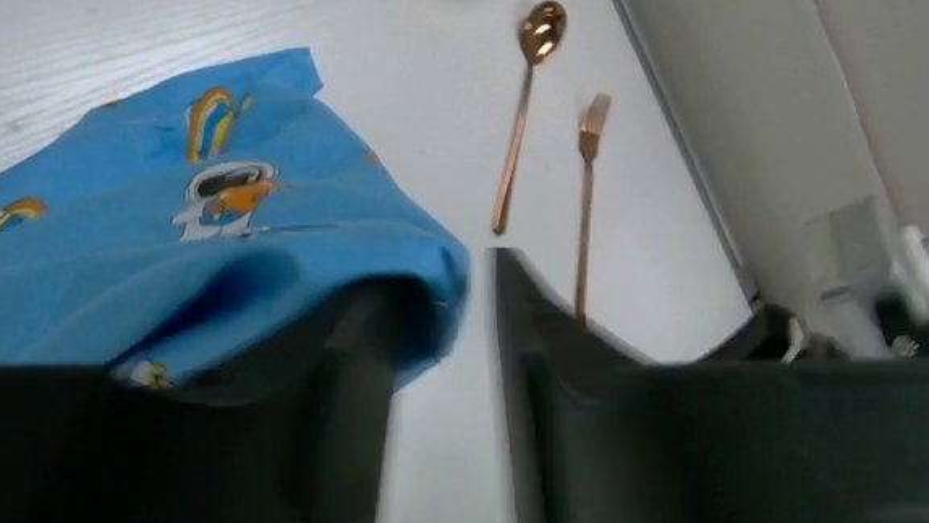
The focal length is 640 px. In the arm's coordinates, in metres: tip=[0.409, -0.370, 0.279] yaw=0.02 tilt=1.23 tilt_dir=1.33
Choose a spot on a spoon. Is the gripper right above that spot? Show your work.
Spoon: pixel (541, 31)
Where the gripper would land: (192, 316)
Offset right in the picture ≈ 0.247 m
Offset up in the picture ≈ 0.241 m
Picture right, in the arm's axes = (cos(yaw), sin(yaw)) = (cos(0.02), sin(0.02)) = (1.000, 0.020)
Picture up, in the arm's axes = (-sin(yaw), cos(yaw)) = (-0.020, 1.000)
Move = offset right × picture right + offset up × picture up = 0.247 × (1.000, 0.020) + 0.241 × (-0.020, 1.000) = (0.242, 0.246) m
Goal = tip + move = (0.409, -0.370) + (0.242, 0.246) = (0.651, -0.124) m
Length of the move = √(0.242² + 0.246²) = 0.345 m
Lined up (within 0.02 m)? 0.345 ≥ 0.02, so no
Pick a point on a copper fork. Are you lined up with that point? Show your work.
Copper fork: pixel (591, 125)
Where the gripper would land: (192, 316)
Offset right in the picture ≈ 0.317 m
Offset up in the picture ≈ 0.177 m
Picture right, in the arm's axes = (cos(yaw), sin(yaw)) = (cos(0.02), sin(0.02)) = (1.000, 0.020)
Picture up, in the arm's axes = (-sin(yaw), cos(yaw)) = (-0.020, 1.000)
Move = offset right × picture right + offset up × picture up = 0.317 × (1.000, 0.020) + 0.177 × (-0.020, 1.000) = (0.313, 0.183) m
Goal = tip + move = (0.409, -0.370) + (0.313, 0.183) = (0.722, -0.187) m
Length of the move = √(0.313² + 0.183²) = 0.363 m
Lined up (within 0.02 m)? 0.363 ≥ 0.02, so no
